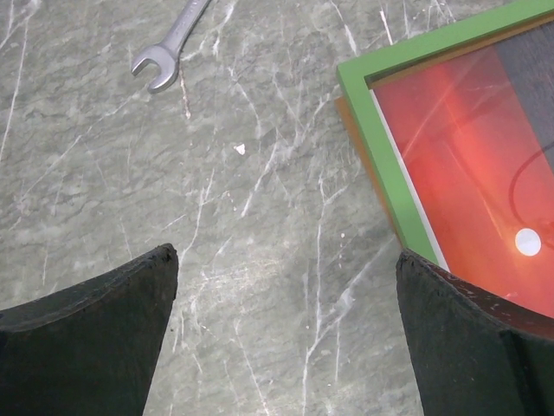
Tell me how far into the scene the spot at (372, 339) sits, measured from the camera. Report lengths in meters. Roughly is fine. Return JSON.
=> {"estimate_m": 0.35}
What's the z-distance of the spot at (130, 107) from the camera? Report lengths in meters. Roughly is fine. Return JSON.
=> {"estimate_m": 0.41}
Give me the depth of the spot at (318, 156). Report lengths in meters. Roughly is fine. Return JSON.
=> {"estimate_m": 0.38}
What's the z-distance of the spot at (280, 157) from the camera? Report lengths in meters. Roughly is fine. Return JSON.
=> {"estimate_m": 0.38}
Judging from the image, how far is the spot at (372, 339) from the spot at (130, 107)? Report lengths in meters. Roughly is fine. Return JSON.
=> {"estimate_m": 0.34}
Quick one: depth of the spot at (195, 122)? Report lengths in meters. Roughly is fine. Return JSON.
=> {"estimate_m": 0.40}
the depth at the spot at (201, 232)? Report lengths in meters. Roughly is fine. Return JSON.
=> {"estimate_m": 0.38}
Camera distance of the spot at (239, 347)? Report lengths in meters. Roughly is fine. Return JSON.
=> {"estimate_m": 0.37}
